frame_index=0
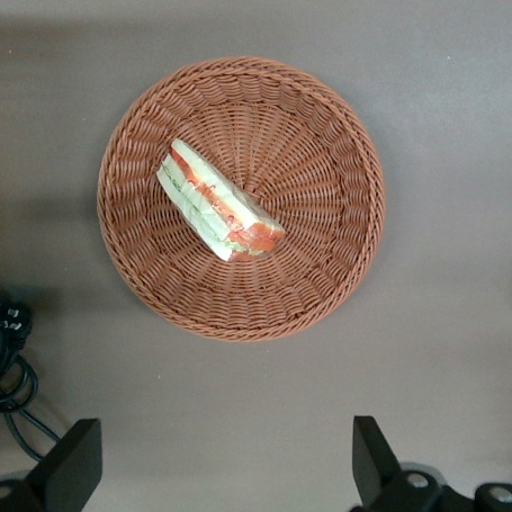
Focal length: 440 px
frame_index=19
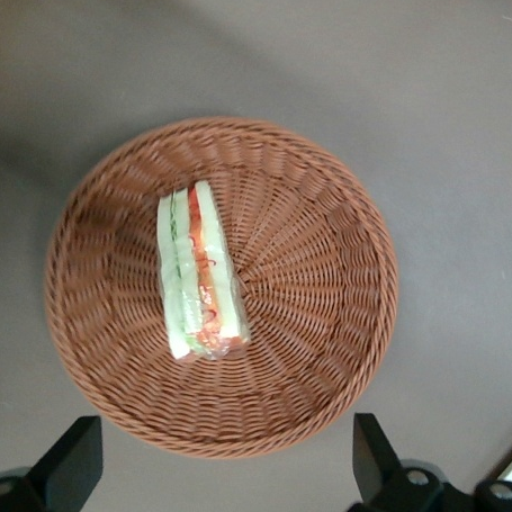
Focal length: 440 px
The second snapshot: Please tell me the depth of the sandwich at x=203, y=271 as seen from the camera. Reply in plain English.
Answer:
It's about 12.6 in away.
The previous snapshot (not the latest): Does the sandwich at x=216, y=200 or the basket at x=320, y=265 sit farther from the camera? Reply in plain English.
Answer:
The farther one is the basket.
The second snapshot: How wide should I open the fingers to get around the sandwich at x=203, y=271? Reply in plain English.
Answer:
Close to 2.1 in.
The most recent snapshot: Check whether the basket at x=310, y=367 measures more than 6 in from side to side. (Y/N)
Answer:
Y.
